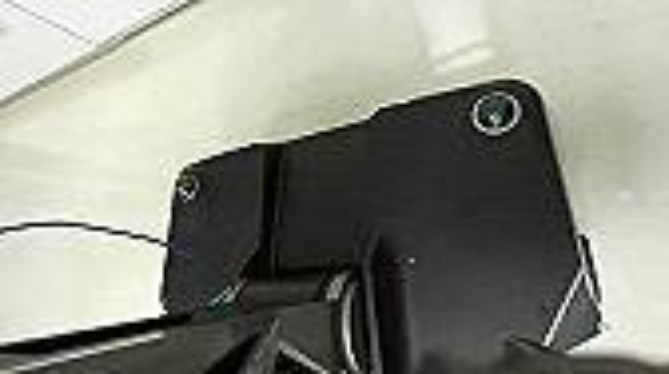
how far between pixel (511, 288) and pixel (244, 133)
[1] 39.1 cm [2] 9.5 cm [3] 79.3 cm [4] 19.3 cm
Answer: 3
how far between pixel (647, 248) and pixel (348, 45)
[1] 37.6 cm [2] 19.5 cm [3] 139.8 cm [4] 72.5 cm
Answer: 4
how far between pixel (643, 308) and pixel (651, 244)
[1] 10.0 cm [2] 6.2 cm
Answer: 1
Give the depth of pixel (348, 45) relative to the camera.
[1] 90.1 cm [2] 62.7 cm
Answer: 1
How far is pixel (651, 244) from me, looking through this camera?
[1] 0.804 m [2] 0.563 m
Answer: 2
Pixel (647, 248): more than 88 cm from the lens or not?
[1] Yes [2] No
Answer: 2
